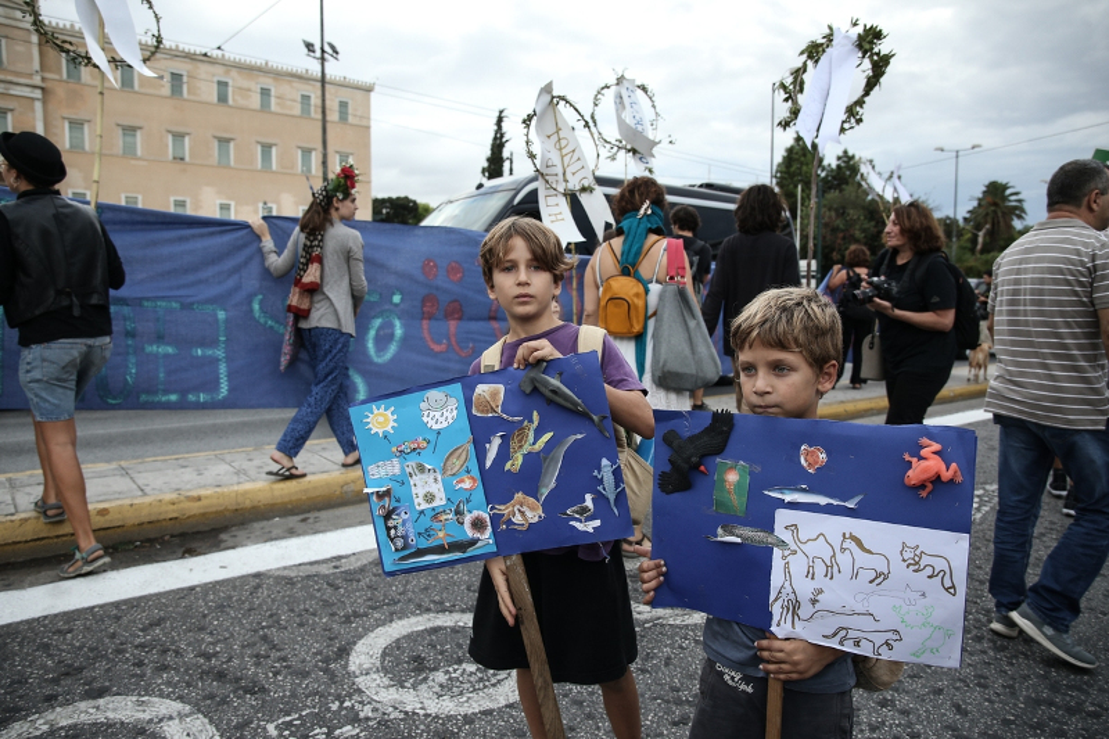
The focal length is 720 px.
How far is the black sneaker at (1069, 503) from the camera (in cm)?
457.0
